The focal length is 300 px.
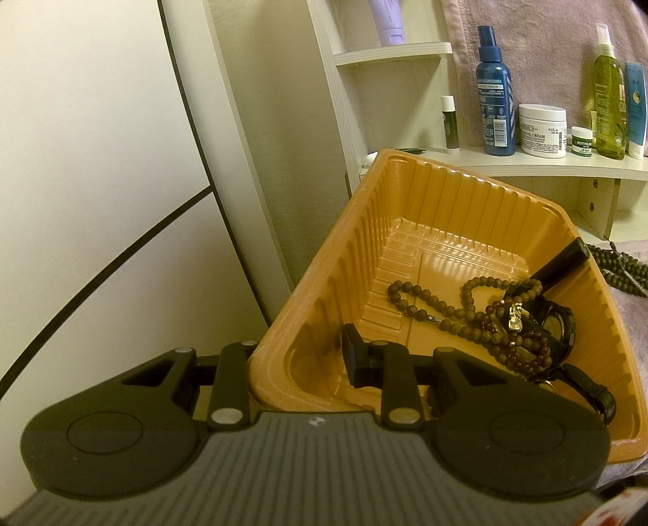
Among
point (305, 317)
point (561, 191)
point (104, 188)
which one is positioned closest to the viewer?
point (305, 317)

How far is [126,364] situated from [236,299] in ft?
0.745

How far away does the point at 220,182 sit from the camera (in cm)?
42.0

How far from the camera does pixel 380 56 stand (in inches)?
9.43

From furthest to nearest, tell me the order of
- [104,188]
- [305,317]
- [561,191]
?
[561,191] → [104,188] → [305,317]

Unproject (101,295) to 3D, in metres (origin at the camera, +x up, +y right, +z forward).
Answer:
(-0.037, -0.213, 0.244)

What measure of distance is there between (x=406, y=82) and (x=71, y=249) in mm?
419

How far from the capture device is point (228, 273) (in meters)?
0.454

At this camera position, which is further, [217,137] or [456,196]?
[217,137]

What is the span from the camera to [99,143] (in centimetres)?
23.5

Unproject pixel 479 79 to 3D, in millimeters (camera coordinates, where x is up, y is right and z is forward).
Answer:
(198, 182, 257)

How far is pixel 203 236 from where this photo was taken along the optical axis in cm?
40.1

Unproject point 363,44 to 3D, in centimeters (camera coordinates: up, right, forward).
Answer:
(26.8, 6.0, 30.7)

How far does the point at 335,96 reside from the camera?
0.274 m

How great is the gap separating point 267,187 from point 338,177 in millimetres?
111

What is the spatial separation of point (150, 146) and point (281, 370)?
1.061 feet

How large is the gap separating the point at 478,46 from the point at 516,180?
0.186 meters

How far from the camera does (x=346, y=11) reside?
0.282 meters

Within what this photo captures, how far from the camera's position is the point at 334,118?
375 millimetres

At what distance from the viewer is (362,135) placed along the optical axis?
1.158ft

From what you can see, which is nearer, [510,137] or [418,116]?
[510,137]

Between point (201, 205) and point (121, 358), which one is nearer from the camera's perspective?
point (121, 358)

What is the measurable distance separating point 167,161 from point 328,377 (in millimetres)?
322
